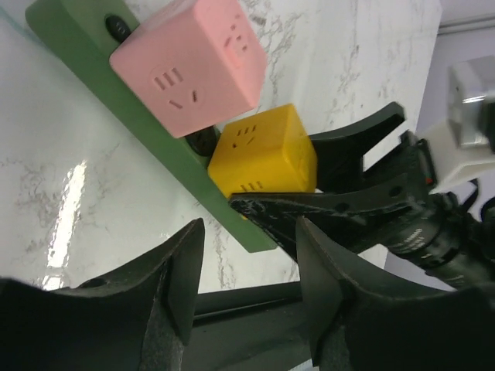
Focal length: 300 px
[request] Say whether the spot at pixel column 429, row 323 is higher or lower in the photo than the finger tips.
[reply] lower
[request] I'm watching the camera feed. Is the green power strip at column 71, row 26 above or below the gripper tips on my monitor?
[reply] above
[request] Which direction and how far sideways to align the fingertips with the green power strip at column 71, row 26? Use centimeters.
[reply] left: 9.0 cm
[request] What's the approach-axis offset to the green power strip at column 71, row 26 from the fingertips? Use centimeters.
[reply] 7.9 cm
